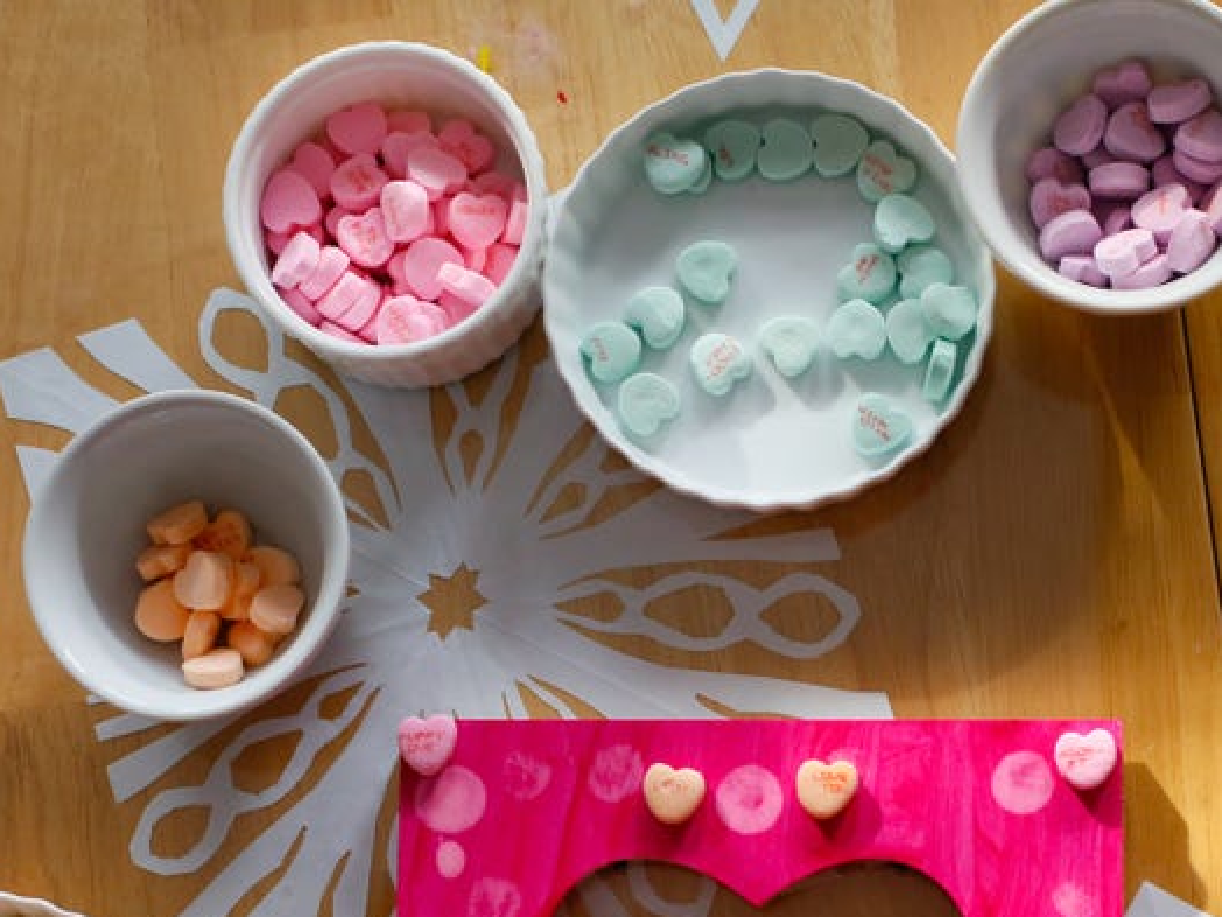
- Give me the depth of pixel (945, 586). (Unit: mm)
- 870 millimetres.
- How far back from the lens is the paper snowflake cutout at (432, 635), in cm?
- I'd say 87.6 centimetres.
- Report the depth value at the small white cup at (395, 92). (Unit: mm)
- Approximately 874 millimetres.
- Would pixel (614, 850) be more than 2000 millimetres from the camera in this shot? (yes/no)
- No.
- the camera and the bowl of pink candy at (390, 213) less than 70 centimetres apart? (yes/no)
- No.
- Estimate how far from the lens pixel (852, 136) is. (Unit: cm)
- It's 86.8 centimetres away.
